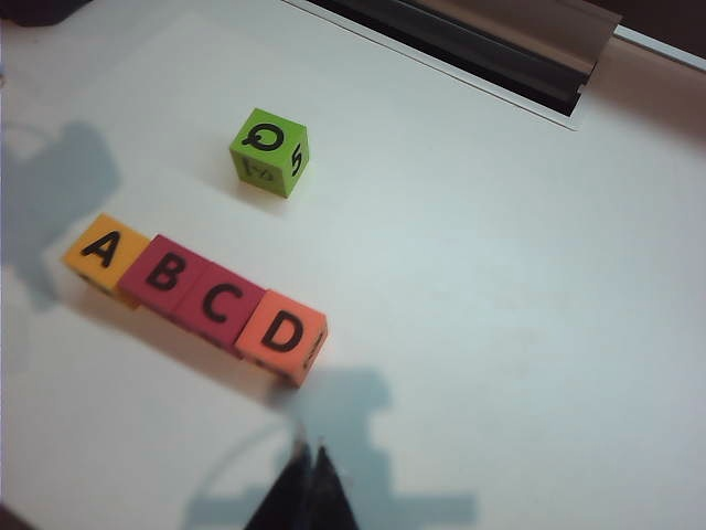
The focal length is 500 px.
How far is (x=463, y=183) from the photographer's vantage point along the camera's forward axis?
49.2 cm

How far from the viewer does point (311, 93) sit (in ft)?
1.74

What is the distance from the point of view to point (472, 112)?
52.9 centimetres

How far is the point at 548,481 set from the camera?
1.261ft

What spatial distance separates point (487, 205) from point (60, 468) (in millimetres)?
418

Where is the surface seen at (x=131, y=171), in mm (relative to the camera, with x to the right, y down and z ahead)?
(-218, -88, 484)

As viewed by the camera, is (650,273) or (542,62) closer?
(650,273)

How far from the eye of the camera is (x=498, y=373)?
0.42 m

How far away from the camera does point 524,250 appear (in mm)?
465

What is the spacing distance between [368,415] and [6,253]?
34.8cm

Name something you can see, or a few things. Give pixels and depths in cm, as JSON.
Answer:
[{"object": "orange cube", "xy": [284, 332], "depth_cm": 37.3}, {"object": "small green cube", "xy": [270, 150], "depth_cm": 43.9}]

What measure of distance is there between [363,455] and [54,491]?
9.03 inches

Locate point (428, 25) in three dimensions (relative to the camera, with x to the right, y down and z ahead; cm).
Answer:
(8.0, -27.2, 57.9)

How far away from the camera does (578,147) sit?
0.52m

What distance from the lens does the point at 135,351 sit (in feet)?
1.36

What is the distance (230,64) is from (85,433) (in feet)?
1.26

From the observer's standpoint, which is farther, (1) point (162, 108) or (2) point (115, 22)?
(2) point (115, 22)

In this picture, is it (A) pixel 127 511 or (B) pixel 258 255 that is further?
(B) pixel 258 255
